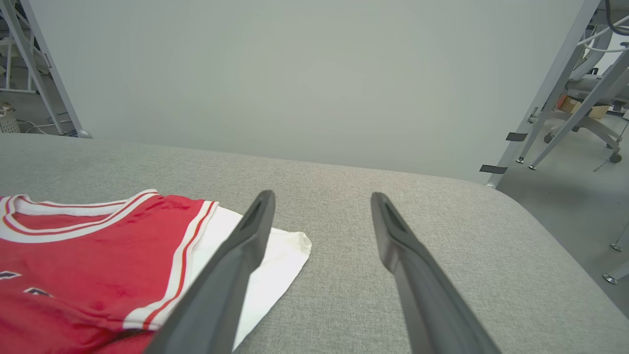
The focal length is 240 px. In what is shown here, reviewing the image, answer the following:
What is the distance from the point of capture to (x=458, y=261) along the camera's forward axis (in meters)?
0.253

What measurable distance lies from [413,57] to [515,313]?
1.545 ft

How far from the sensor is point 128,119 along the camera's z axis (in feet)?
2.170

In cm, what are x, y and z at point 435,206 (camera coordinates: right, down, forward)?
(16.9, 4.3, 33.3)

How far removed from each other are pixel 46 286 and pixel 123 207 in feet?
0.323

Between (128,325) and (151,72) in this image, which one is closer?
(128,325)

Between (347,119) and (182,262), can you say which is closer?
(182,262)

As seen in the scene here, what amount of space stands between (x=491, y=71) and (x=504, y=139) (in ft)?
0.580

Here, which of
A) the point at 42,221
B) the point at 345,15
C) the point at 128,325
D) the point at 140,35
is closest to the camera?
the point at 128,325

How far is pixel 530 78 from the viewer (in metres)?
0.495

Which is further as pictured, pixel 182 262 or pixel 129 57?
pixel 129 57

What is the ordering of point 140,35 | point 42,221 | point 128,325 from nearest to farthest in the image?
1. point 128,325
2. point 42,221
3. point 140,35

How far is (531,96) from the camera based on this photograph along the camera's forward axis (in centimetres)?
51.4

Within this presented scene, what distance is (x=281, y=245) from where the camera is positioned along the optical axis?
239 millimetres

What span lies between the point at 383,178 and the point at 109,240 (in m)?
0.358

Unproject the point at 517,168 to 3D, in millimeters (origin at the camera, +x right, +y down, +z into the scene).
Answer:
(1178, -41, 1365)

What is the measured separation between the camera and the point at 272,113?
0.603m

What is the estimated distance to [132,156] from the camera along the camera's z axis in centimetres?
37.4

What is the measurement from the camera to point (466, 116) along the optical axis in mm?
555

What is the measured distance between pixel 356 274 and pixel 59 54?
86.9cm

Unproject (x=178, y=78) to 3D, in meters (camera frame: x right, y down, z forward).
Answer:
(-0.330, -0.235, 0.581)

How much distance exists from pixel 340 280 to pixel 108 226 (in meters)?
0.239

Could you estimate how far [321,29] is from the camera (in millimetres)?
490
